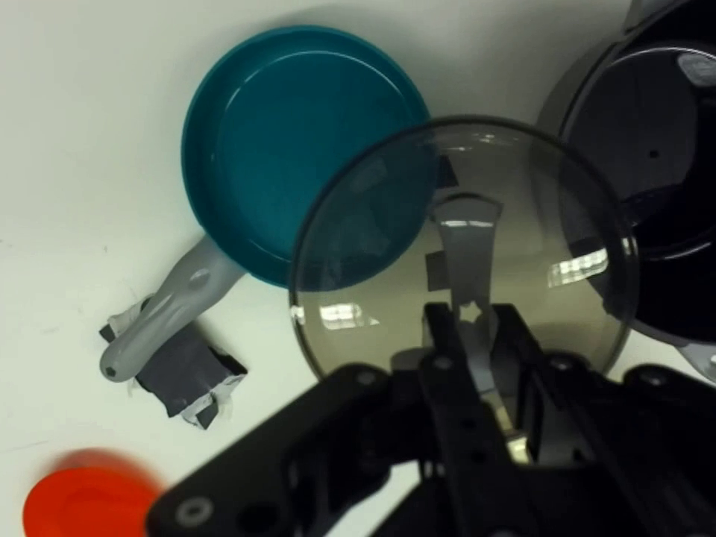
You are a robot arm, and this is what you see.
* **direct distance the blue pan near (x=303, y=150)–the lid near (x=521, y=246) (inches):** 4.8
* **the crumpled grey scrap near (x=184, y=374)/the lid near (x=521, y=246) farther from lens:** crumpled grey scrap
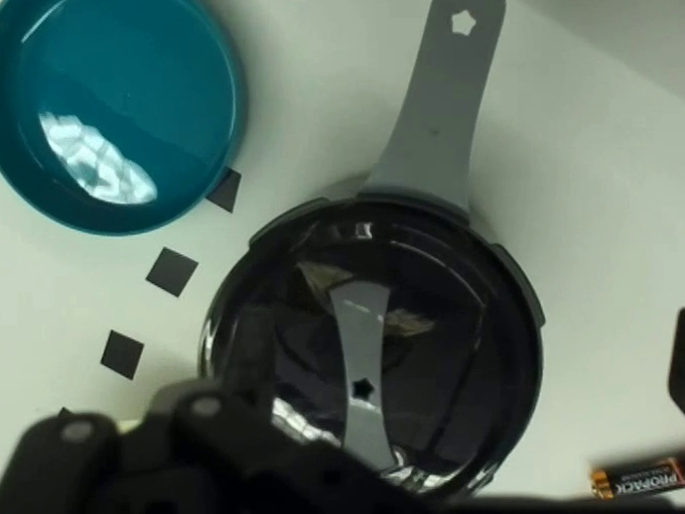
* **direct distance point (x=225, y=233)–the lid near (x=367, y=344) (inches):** 5.0
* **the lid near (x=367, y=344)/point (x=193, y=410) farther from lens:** lid near (x=367, y=344)
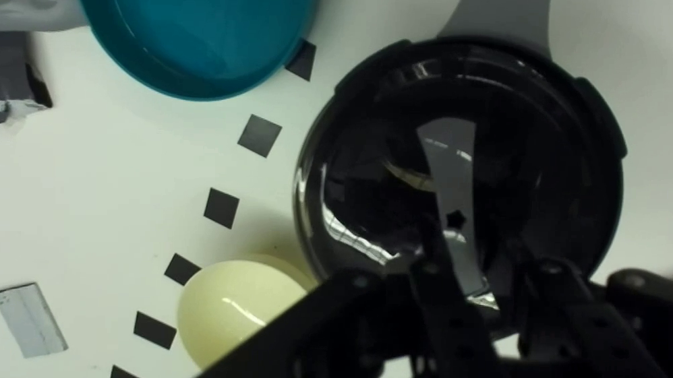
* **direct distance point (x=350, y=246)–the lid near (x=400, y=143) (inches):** 1.6
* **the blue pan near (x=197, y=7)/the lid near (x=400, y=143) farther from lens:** blue pan
